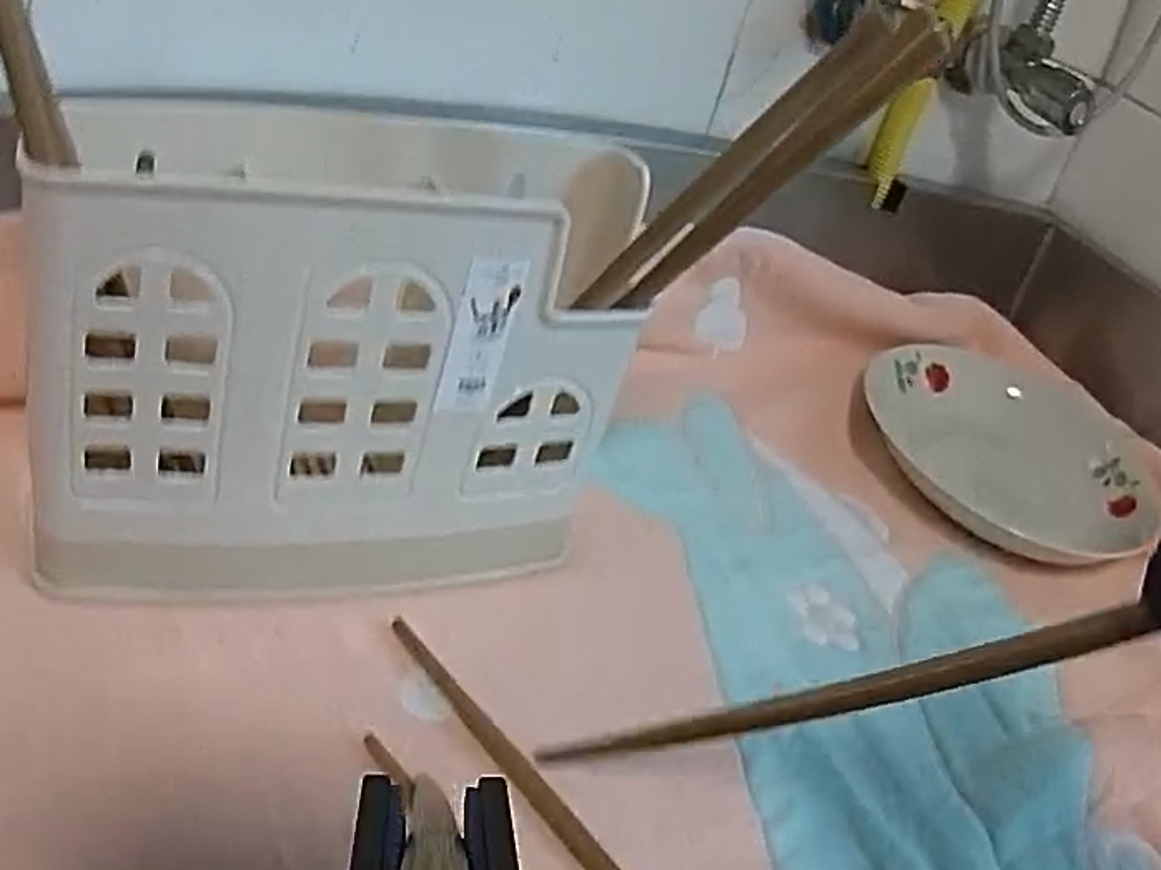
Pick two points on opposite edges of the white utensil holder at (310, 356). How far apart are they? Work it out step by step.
Actual span ~ 15.5 cm
Opposite edges: (334, 110), (334, 591)
Span in the image = 591 - 110 = 481 px
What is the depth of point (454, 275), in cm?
27.4
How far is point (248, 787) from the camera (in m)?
0.275
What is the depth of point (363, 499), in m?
0.320
